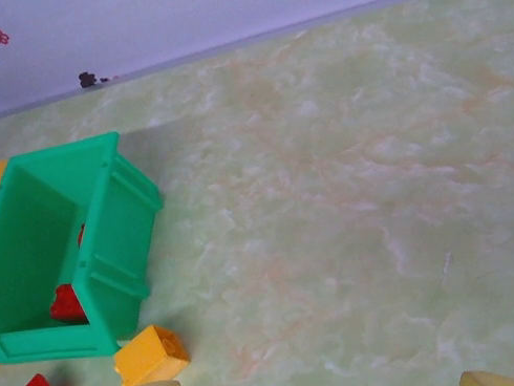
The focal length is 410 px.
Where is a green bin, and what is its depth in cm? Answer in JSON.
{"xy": [61, 188], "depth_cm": 40.5}
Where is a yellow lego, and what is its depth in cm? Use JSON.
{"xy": [154, 356], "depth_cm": 30.0}
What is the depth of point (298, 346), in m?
0.304
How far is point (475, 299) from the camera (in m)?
0.282
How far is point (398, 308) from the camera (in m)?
0.295
